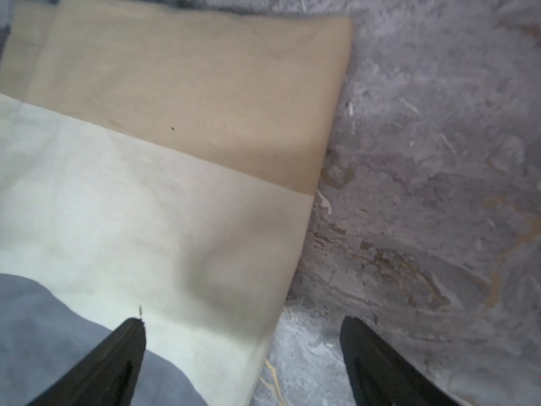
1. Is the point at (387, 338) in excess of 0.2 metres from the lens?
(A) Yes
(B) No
(B) No
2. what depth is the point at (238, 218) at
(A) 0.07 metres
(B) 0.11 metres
(B) 0.11 metres
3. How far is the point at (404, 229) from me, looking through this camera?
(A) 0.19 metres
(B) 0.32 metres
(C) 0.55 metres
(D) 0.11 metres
(D) 0.11 metres
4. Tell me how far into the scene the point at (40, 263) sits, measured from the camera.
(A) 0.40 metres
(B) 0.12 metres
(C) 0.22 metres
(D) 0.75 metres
(B) 0.12 metres
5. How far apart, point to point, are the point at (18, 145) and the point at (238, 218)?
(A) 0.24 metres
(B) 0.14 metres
(B) 0.14 metres
